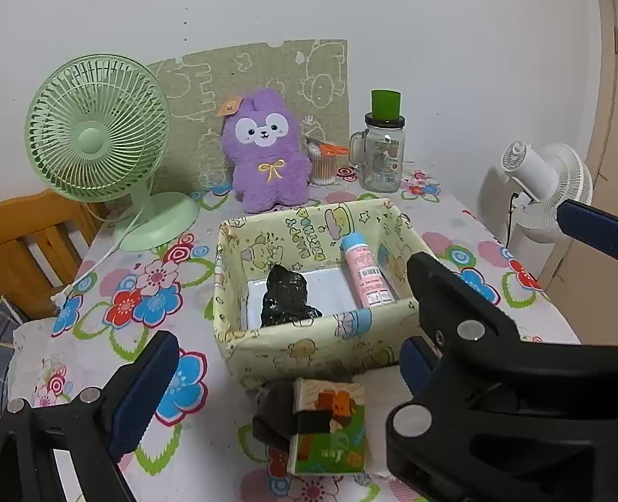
**What's the distance to the surface at [474, 64] from the camera position in cm? Number only.**
53.8

**What's the distance to the surface at [173, 235] from the camera position in cm? Number only.**
46.1

**What's the distance to the surface at [468, 422] from the camera position in cm? Number only.**
4.7

**What's the distance to the surface at [300, 493] from the camera position in cm? Number only.**
18.3

**What's the distance to the surface at [168, 340] from the camera position in cm? Number only.**
10.1

